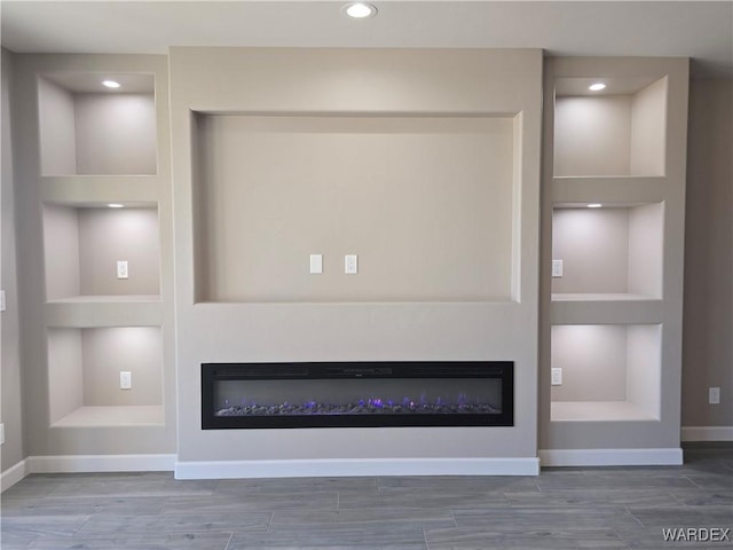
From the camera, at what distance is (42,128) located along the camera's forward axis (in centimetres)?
278

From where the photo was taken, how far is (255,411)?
9.25 feet

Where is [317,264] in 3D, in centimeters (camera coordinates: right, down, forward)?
(-31, -7, 287)

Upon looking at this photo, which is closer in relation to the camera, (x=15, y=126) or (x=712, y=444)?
(x=15, y=126)

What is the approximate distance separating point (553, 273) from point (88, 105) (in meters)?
3.45

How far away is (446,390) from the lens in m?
2.87

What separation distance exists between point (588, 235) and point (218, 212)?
2.56 m

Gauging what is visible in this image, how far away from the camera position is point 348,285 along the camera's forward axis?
2896mm

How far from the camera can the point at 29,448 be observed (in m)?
2.83

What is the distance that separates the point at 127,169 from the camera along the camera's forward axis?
3.09m

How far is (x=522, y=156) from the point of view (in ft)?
9.00

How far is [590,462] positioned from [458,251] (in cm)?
162

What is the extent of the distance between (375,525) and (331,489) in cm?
43

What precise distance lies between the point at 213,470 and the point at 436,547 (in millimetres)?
1440

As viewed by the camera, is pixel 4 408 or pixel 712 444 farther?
pixel 712 444

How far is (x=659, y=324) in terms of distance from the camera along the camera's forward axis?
291 centimetres

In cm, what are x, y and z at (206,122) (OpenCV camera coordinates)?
(-100, -96, 281)

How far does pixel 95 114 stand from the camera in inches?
121

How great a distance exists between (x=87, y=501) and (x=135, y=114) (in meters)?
2.45

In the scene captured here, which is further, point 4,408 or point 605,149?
point 605,149

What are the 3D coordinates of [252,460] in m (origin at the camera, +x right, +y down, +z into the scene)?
(-0.71, 1.15, 2.78)
